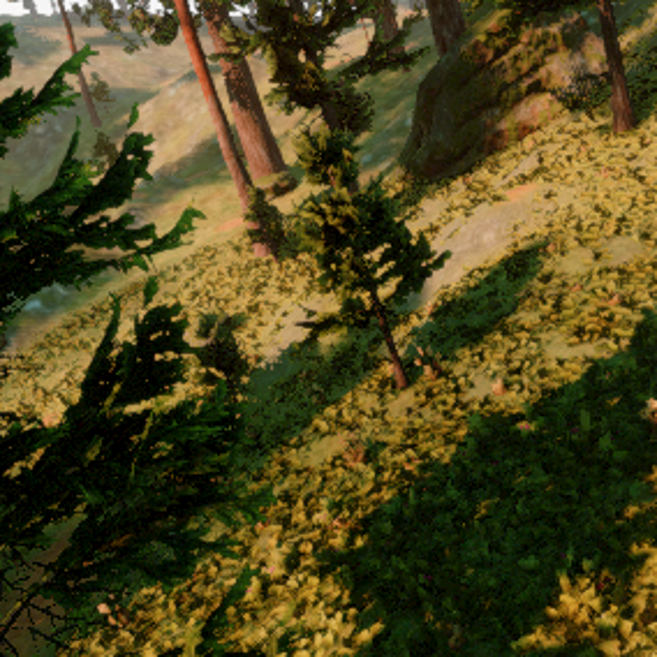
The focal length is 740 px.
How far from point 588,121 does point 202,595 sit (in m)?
21.1

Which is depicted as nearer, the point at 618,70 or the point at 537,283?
the point at 537,283

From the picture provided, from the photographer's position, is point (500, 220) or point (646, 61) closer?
point (500, 220)

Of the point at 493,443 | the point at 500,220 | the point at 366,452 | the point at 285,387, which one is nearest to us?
the point at 493,443

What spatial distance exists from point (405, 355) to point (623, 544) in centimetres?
1118

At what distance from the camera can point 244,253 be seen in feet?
123

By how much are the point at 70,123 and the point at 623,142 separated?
61.4 meters

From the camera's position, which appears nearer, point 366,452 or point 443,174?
point 366,452

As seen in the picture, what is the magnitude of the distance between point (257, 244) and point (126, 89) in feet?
173

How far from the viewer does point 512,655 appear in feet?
28.1

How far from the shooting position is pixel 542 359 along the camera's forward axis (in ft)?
46.9

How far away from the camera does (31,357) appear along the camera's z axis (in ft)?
115

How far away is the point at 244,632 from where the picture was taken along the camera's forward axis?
12570mm

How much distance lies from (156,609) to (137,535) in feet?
26.6

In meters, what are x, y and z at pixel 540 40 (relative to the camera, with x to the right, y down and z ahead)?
(9.03, -12.31, 29.80)

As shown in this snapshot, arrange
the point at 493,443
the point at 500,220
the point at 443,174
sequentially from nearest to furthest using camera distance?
the point at 493,443
the point at 500,220
the point at 443,174

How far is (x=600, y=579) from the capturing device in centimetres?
873

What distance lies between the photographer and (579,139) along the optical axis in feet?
83.1

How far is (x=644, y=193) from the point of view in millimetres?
18823

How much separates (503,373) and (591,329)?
6.63 feet

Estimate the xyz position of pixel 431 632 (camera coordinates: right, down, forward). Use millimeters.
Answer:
(1403, 3910, 9698)

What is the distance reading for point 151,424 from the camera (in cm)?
534

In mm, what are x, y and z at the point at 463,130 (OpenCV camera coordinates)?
(6089, -8786, 31856)
